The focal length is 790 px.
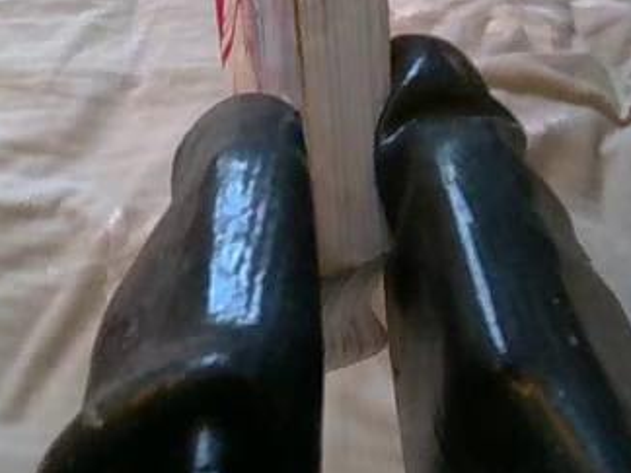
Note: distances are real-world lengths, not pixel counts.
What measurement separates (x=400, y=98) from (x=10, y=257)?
14.70 inches

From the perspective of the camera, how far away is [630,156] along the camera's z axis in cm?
41.2

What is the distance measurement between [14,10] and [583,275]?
527 millimetres

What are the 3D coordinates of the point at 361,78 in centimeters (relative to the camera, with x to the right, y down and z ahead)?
(0.5, -1.6, 7.9)

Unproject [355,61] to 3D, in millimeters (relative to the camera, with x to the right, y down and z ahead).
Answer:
(4, -18, 79)

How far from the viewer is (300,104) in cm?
7.9

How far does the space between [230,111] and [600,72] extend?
0.413 metres

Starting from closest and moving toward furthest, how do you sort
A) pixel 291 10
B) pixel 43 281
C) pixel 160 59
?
1. pixel 291 10
2. pixel 43 281
3. pixel 160 59

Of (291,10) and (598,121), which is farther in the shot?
(598,121)

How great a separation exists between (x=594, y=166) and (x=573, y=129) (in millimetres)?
26

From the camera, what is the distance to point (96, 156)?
443mm

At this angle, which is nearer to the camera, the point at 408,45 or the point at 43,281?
the point at 408,45

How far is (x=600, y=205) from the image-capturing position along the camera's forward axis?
395 millimetres

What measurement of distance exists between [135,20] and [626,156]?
316 mm

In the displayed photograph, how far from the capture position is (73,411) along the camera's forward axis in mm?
364

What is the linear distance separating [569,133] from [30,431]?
311 mm

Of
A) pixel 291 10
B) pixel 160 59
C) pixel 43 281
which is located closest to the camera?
pixel 291 10

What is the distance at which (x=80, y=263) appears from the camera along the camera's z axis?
0.405m

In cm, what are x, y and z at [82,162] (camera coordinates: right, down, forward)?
(-13.4, -4.3, 44.1)

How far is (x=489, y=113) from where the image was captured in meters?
0.078

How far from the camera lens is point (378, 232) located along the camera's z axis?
3.19 inches

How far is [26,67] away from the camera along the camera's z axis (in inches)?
19.21
